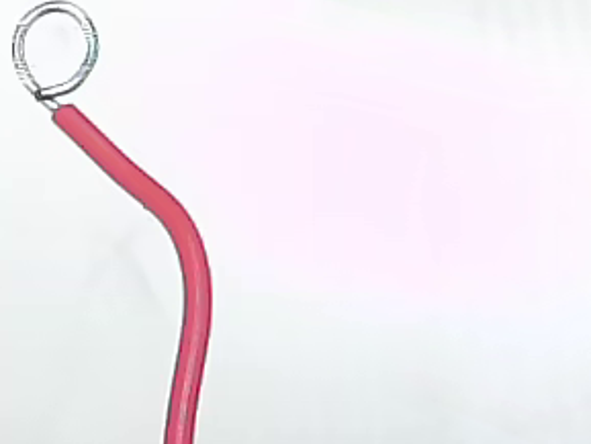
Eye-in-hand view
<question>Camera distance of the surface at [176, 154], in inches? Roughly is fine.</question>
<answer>around 10 inches</answer>
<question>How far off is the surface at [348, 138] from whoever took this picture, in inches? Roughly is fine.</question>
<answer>around 10 inches</answer>
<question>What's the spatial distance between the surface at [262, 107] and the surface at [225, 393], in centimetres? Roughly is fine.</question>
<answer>around 6 centimetres</answer>
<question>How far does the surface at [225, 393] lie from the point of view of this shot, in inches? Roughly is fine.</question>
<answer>around 10 inches</answer>
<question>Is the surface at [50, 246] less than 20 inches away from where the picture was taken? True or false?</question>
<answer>true</answer>
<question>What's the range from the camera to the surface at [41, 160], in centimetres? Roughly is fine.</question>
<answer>around 27 centimetres</answer>
